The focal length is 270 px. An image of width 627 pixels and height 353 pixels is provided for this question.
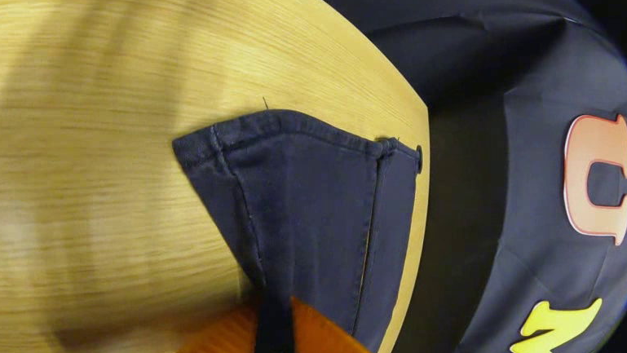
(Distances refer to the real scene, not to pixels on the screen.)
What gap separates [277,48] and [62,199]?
142 millimetres

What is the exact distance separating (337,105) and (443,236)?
18.89 inches

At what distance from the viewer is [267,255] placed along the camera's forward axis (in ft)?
0.438

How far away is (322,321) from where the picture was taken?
109mm

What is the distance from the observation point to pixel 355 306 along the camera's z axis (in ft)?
0.772

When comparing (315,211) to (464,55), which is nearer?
(315,211)

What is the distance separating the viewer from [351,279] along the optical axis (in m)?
0.221

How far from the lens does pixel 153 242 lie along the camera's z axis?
0.086 meters

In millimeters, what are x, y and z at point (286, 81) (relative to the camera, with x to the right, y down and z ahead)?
(-15, -66, 148)

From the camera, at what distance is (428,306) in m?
0.523

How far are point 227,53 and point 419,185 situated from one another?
444 mm

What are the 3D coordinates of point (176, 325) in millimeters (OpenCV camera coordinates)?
(-62, 79, 90)

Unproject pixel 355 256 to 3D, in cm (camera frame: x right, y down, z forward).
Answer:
(4.0, 8.1, 22.4)

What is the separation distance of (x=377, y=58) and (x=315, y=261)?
0.863 ft

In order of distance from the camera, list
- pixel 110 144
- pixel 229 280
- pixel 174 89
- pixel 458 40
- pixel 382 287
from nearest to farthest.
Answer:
pixel 110 144 < pixel 174 89 < pixel 229 280 < pixel 382 287 < pixel 458 40

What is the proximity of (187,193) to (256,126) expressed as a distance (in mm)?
49

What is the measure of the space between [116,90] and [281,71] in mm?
96

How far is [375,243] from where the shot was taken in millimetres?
258

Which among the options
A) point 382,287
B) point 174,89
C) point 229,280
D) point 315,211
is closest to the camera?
point 174,89

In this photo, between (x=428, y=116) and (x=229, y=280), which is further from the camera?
(x=428, y=116)

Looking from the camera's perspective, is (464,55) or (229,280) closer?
(229,280)

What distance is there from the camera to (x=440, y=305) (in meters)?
0.503

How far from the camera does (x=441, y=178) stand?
550mm
